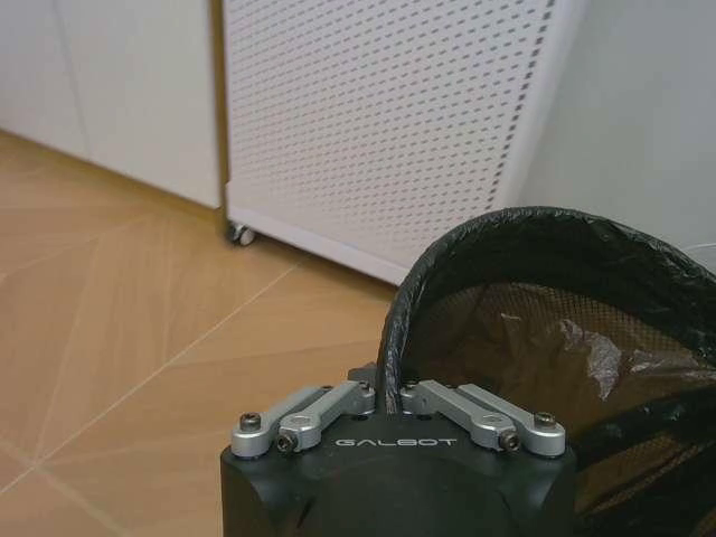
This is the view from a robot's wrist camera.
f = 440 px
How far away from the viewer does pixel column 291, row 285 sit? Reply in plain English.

Estimated at 88.7 cm.

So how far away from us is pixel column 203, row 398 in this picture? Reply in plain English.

Roughly 63.2 cm.

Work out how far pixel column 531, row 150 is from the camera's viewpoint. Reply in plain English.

Maybe 67.5 cm.

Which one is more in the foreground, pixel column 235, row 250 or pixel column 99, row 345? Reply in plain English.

Pixel column 99, row 345 is closer to the camera.

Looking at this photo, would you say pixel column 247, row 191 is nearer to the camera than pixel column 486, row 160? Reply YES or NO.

NO

